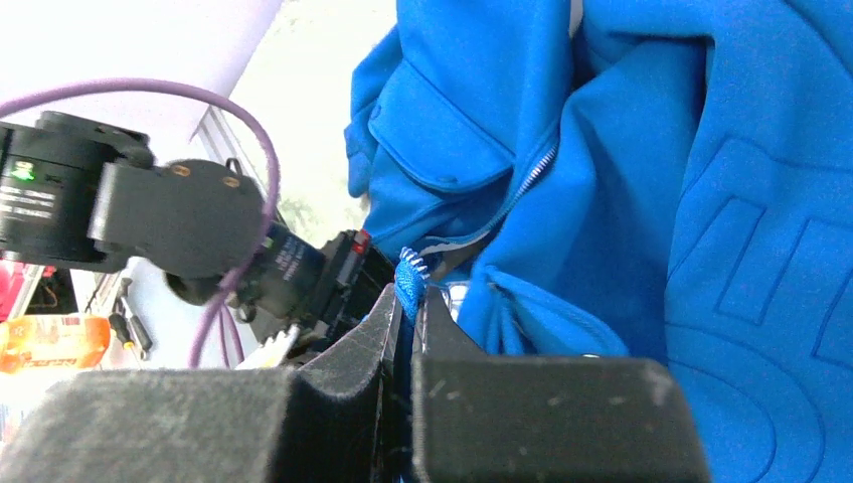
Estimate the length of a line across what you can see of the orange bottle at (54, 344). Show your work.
Physical size: about 9.0 cm
Edges: (54, 315), (55, 368)
Size in the image = sqrt((55 - 54)^2 + (368 - 315)^2) = 53 px
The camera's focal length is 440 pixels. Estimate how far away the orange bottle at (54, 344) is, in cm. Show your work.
Depth = focal length * physical size / size in the image = 440 * 9.0 / 53 = 74.7 cm
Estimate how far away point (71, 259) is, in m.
0.23
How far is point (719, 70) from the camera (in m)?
0.19
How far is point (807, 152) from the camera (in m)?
0.21
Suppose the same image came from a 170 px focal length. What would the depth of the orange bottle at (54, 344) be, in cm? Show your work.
Depth = focal length * physical size / size in the image = 170 * 9.0 / 53 = 28.9 cm
